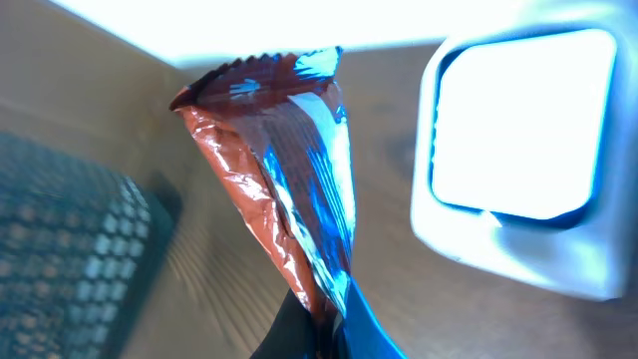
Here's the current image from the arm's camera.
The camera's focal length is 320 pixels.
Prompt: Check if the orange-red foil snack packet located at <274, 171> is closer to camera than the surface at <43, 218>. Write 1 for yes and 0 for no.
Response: 1

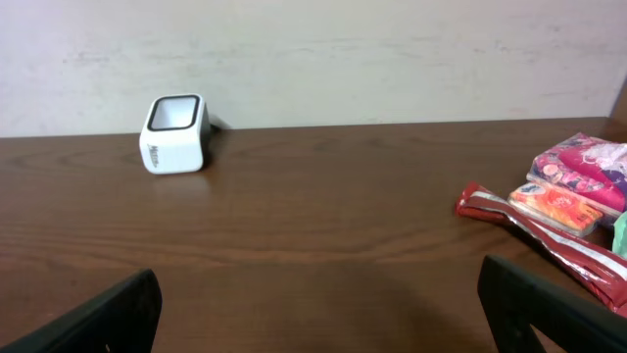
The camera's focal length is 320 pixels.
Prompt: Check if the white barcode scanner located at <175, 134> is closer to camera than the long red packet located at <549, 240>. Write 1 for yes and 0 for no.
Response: 0

